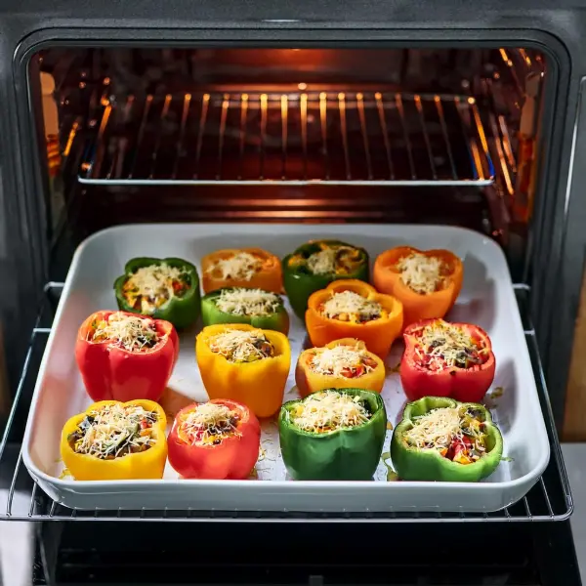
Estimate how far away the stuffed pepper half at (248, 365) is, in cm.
162.2
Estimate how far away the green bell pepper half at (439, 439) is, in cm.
152.2
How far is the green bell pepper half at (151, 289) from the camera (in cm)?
173.2
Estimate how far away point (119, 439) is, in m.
1.52
